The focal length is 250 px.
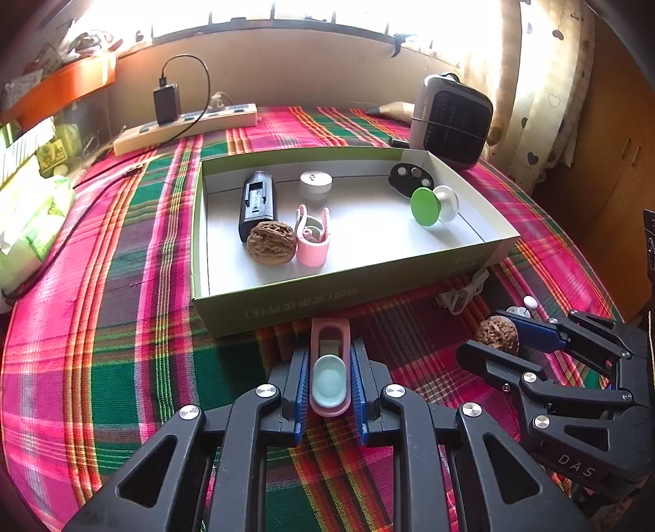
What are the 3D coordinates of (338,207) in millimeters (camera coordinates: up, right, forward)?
(59, 9, 204)

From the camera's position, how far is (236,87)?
1.347 feet

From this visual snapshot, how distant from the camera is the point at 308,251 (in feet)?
0.491

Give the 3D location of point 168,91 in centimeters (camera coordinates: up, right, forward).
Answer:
(28.8, -24.4, 24.9)

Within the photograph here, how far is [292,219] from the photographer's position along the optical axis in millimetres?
187

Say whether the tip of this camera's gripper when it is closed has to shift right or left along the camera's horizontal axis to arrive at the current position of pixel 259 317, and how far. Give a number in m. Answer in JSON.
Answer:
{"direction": "left", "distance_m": 0.033}

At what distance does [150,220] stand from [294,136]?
0.229 metres

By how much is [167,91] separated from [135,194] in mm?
212

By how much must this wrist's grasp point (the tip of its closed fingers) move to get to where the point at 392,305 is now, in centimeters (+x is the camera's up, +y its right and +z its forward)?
(1.8, 4.0, 2.0)

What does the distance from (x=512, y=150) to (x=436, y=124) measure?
2.239 ft

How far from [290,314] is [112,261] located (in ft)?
0.500

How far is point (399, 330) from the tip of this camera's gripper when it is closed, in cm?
4.3

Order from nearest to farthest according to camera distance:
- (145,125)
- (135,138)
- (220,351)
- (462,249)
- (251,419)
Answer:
(251,419), (220,351), (462,249), (135,138), (145,125)

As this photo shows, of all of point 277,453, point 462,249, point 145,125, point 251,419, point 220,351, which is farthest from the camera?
point 145,125

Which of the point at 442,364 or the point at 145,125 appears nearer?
the point at 442,364

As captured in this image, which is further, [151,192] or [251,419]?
[151,192]

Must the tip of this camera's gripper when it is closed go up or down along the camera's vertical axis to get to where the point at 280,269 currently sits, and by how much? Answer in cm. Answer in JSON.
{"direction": "up", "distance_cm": 4.0}

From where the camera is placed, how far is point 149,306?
12.7 cm

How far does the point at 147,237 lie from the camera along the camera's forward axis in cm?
16.4

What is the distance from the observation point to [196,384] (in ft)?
0.348

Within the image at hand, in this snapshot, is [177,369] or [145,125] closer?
[177,369]

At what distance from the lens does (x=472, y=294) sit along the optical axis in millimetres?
148

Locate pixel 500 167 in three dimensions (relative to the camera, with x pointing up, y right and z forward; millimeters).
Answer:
(408, 634, 702)

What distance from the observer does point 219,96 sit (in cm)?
31.3

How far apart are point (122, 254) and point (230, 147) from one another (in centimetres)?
19.4

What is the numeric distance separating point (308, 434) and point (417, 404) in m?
0.058

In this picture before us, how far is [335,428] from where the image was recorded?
0.337ft
